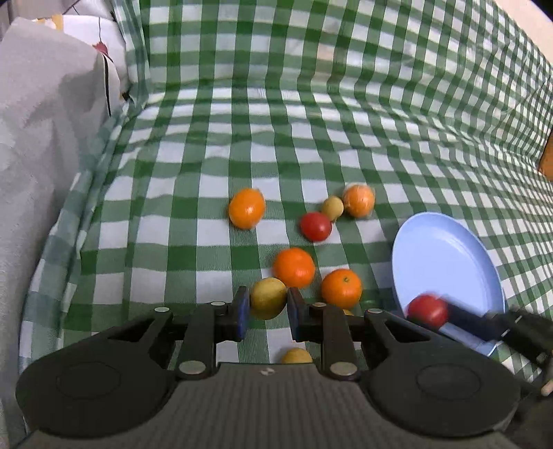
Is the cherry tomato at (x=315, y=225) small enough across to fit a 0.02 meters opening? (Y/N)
N
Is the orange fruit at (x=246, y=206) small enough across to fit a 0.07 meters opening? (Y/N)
Y
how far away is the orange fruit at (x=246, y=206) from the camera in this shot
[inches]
9.8 inches
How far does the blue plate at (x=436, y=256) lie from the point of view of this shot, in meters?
0.276 meters
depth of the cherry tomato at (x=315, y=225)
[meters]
0.266 meters
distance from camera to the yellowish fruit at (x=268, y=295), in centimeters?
14.3 centimeters
